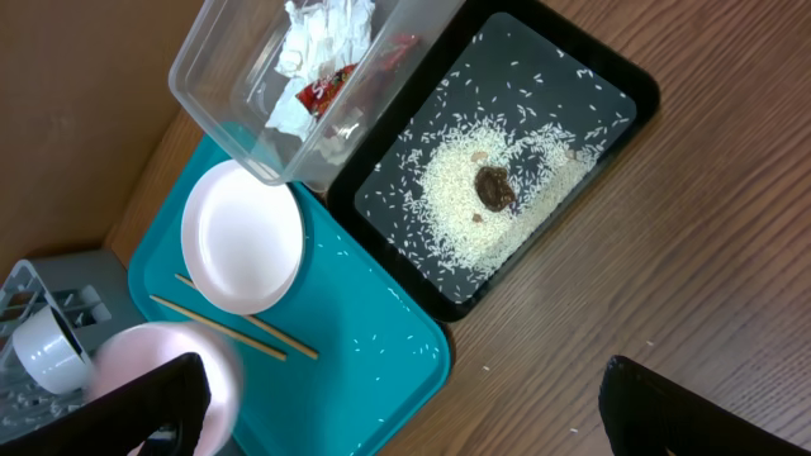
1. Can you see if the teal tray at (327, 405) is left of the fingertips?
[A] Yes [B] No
A
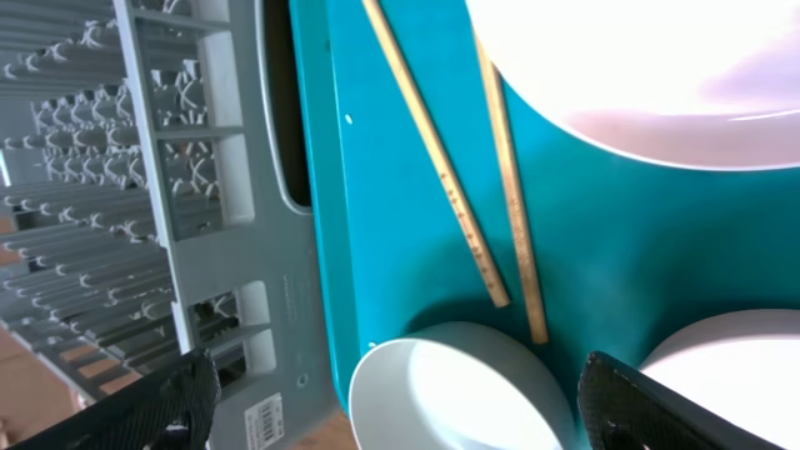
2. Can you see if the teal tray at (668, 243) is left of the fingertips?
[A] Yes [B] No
B
